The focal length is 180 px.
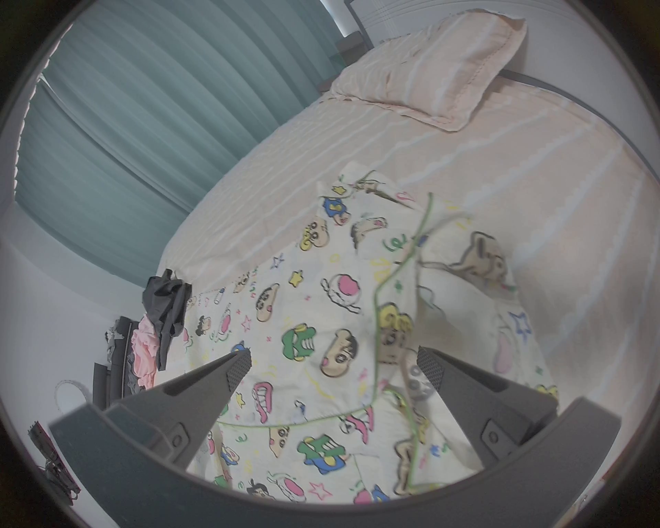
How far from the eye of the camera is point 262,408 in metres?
0.164

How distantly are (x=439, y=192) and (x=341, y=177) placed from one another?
132 mm

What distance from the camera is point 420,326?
0.129 m

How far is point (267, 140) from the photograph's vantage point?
777 mm

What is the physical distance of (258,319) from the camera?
0.750ft

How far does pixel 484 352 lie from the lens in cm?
10.2

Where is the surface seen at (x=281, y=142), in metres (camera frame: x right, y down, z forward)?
(-0.187, -0.473, 0.598)

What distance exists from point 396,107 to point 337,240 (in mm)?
366

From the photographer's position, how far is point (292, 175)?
0.384 m

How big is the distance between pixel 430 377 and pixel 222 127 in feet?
4.964

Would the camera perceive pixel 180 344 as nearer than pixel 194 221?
Yes

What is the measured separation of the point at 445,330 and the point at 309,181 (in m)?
0.326

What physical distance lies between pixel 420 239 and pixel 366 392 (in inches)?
5.48

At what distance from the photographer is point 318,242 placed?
0.230m

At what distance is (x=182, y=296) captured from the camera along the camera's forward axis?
0.389 m

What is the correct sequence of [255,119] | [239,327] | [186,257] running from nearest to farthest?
[239,327] → [186,257] → [255,119]

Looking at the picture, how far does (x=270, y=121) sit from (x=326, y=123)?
2.867 feet

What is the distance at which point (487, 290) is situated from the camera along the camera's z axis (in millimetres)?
115

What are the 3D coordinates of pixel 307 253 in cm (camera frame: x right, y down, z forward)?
(-2.9, -1.4, 23.4)

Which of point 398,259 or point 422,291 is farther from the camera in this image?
point 398,259

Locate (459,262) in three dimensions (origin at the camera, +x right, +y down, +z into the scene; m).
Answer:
(0.100, -0.001, 0.119)

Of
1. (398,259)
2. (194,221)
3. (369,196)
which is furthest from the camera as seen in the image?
(194,221)

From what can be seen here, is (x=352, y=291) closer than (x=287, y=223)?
Yes
